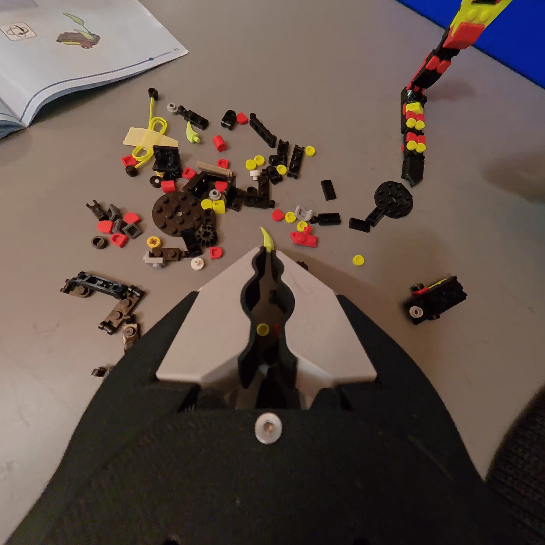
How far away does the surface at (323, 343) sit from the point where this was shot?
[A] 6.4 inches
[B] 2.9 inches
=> [B] 2.9 inches
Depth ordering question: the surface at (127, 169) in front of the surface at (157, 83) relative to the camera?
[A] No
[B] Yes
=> [B] Yes
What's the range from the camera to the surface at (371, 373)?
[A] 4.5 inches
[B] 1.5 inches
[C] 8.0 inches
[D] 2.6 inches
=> [D] 2.6 inches
